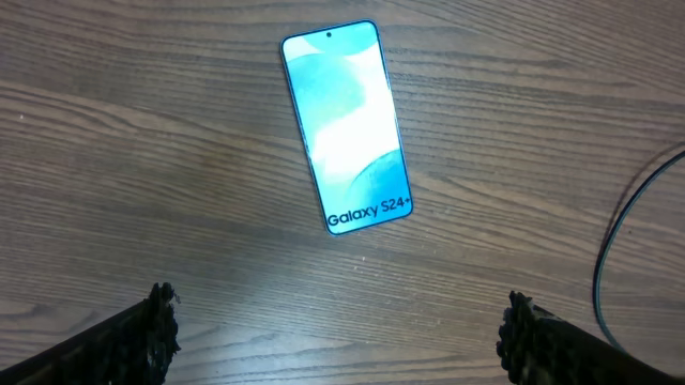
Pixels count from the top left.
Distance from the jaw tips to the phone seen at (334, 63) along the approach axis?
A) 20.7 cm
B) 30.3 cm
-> A) 20.7 cm
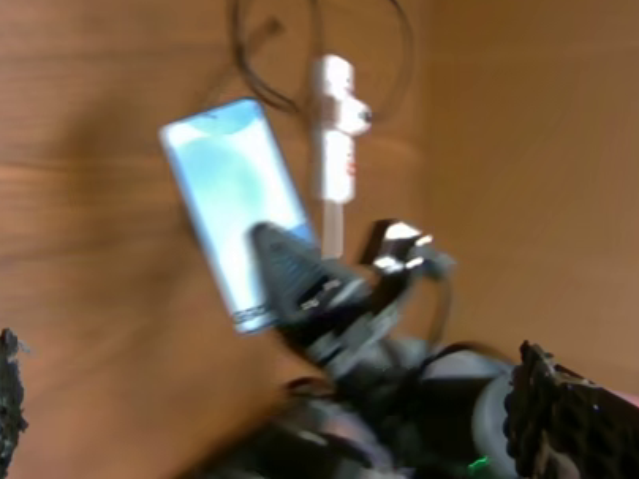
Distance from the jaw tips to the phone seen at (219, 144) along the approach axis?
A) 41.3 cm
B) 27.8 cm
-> B) 27.8 cm
